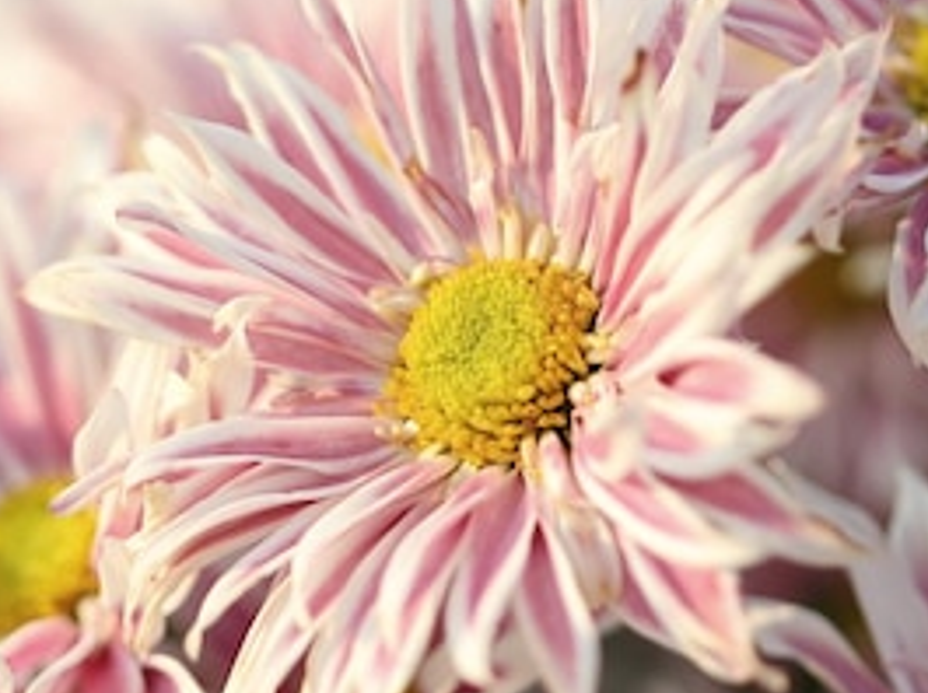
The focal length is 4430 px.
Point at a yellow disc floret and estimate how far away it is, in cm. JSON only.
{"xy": [492, 358], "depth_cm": 29.9}
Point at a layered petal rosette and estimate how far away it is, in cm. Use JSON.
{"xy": [474, 334], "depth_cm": 30.1}
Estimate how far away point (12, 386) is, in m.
0.355
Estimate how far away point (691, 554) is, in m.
0.274
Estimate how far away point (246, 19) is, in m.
0.414
